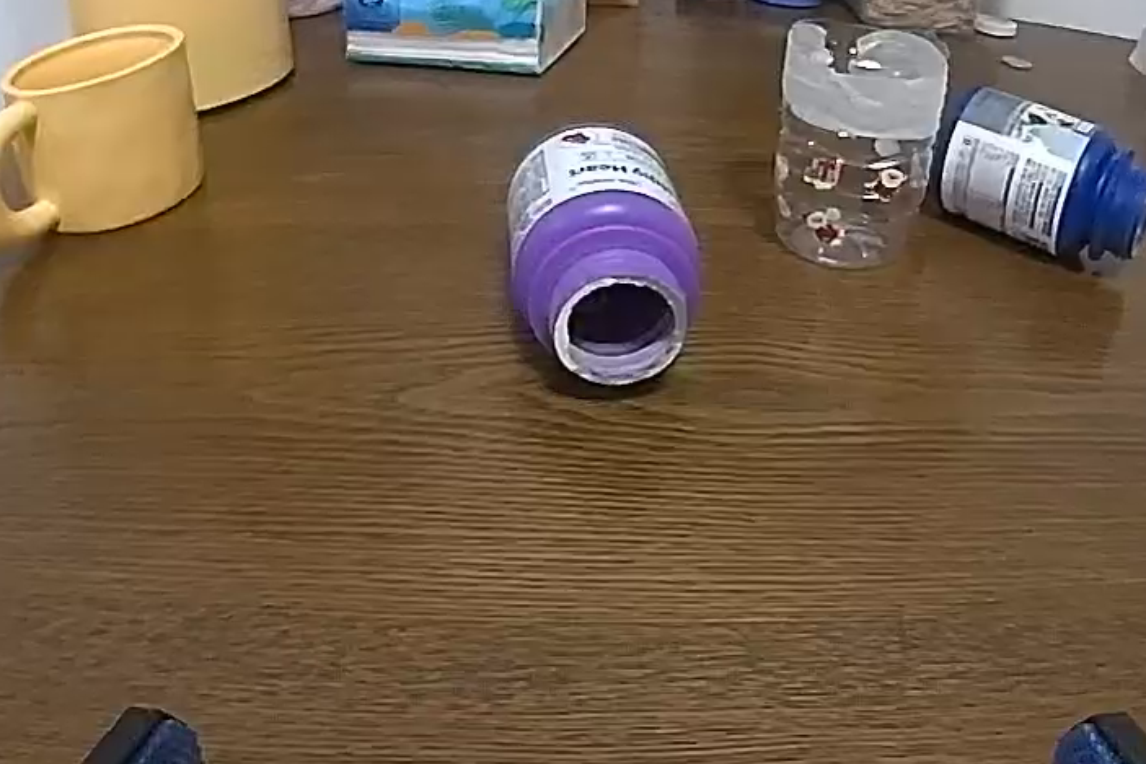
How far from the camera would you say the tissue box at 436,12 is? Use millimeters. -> 568 millimeters
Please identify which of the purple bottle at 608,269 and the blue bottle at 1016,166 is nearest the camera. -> the purple bottle
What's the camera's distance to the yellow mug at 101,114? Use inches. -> 15.5 inches
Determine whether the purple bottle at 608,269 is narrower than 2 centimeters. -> no
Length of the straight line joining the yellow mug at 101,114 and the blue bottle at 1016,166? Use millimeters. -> 406 millimeters
